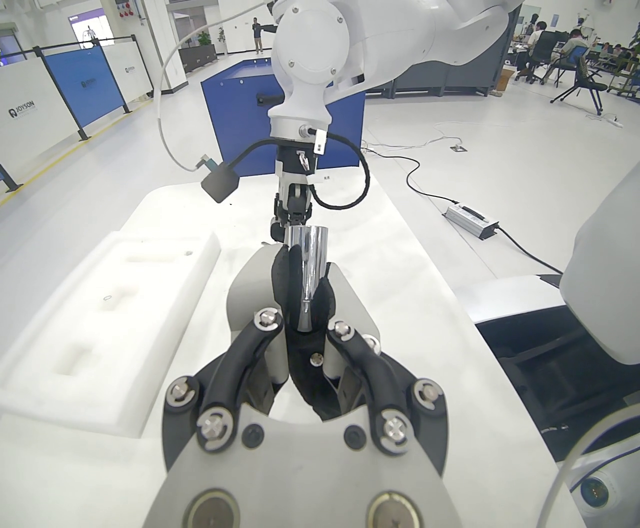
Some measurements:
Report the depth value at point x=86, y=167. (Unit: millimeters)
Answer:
2477 millimeters.
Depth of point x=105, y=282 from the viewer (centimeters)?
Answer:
34.8 centimeters.
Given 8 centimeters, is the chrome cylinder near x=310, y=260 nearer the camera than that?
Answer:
No.
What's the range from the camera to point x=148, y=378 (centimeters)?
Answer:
25.8 centimeters.
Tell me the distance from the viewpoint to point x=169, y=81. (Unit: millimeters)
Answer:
4886 millimeters.
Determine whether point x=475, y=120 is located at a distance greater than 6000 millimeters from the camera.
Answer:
No.
